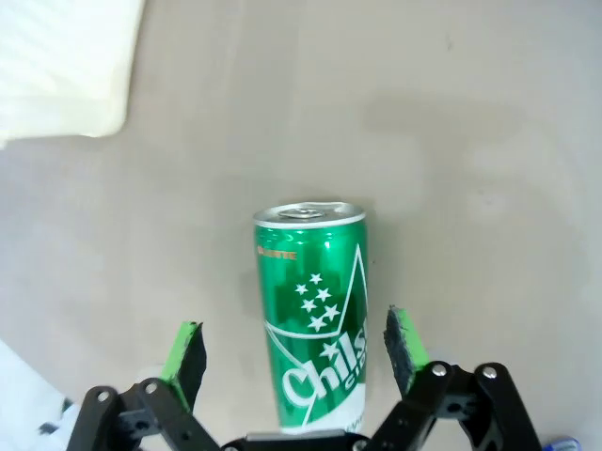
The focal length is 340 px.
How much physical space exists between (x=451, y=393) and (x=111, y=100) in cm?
23.9

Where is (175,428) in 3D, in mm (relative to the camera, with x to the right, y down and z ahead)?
(-35, 54, 78)

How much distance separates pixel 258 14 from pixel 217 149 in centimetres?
8.3

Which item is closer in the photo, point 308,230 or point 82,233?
point 308,230

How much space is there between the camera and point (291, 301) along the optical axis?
0.146 metres

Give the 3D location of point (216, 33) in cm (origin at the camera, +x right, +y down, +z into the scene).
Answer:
(-5.0, -11.7, 17.1)

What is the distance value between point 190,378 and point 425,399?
8.4 cm

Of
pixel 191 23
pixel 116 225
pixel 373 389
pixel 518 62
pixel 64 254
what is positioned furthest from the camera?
pixel 64 254

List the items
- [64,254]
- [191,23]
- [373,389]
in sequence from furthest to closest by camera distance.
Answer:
[64,254] > [373,389] > [191,23]

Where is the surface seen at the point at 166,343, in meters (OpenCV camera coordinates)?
(-0.107, 0.089, 0.245)

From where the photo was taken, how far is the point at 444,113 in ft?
0.497

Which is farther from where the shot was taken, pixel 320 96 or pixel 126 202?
pixel 126 202

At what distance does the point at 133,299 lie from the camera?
0.244 metres

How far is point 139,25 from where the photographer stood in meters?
0.182

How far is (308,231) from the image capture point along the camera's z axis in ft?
0.457

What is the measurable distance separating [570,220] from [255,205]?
0.592 feet

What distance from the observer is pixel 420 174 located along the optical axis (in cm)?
16.3

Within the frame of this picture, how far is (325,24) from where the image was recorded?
0.507 ft

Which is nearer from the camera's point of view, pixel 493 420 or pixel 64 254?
pixel 493 420

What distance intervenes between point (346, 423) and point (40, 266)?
32.8cm

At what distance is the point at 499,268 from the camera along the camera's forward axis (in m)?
0.162

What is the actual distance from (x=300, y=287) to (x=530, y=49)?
0.553ft

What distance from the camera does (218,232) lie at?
0.204 m
